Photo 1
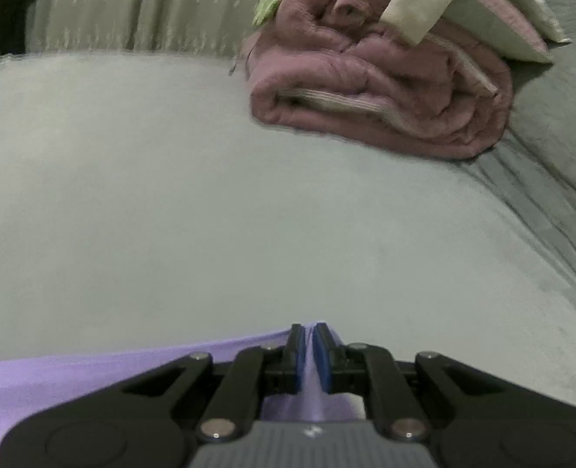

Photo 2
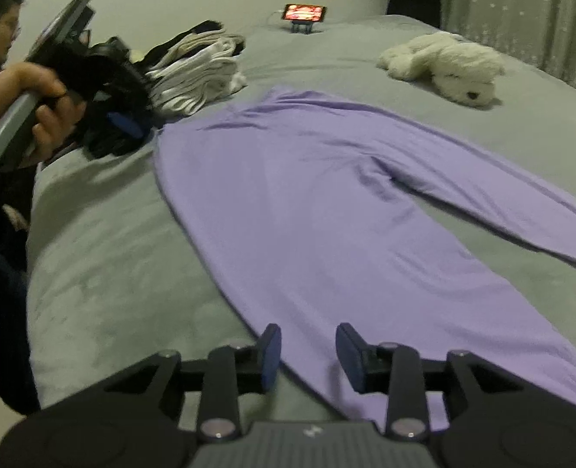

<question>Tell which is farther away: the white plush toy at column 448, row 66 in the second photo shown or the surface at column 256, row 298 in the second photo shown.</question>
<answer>The white plush toy at column 448, row 66 in the second photo shown lies farther out.</answer>
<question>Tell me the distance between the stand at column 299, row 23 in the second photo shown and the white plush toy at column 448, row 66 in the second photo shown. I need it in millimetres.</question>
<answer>About 812 mm.</answer>
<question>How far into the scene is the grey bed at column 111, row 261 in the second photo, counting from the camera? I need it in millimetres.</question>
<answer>It's roughly 246 mm from the lens.</answer>
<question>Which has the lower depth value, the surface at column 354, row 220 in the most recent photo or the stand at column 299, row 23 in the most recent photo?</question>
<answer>It's the surface at column 354, row 220 in the most recent photo.</answer>
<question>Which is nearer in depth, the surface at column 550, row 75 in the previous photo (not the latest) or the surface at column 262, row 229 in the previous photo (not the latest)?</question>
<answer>Closer: the surface at column 262, row 229 in the previous photo (not the latest)</answer>
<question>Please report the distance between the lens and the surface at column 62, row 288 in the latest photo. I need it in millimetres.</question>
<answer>It's 227 mm away.</answer>
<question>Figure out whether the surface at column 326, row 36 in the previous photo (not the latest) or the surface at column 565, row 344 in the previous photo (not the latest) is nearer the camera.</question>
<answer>That's the surface at column 565, row 344 in the previous photo (not the latest).</answer>
